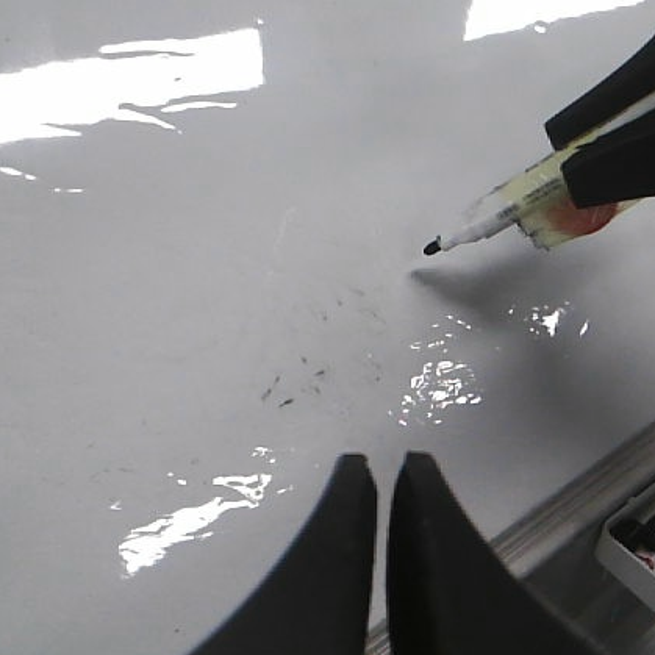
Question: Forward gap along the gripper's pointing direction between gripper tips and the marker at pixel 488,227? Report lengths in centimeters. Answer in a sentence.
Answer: To be level with the marker at pixel 488,227, the gripper must still advance 18.8 cm.

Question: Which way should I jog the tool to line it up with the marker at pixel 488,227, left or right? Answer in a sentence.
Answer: Compared with the jaws, the marker at pixel 488,227 is off to the right.

